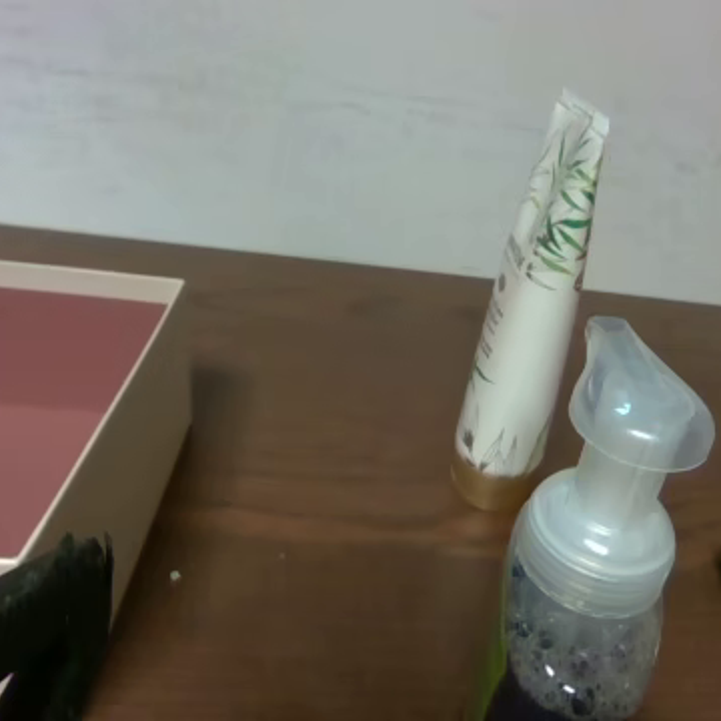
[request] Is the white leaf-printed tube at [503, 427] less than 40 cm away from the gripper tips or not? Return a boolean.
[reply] true
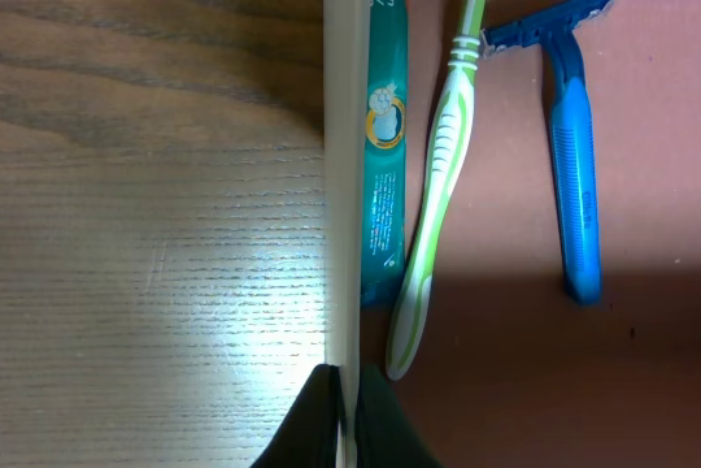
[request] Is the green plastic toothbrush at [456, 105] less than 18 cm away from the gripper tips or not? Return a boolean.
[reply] true
